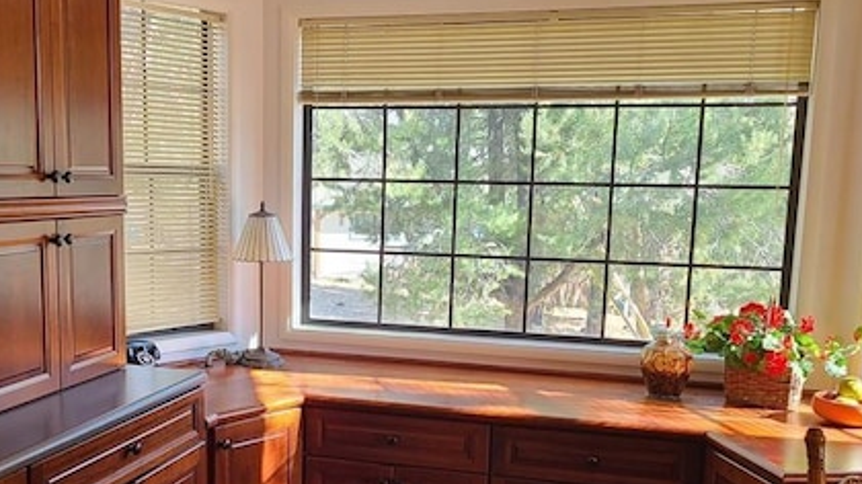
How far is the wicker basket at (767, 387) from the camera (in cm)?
286.7
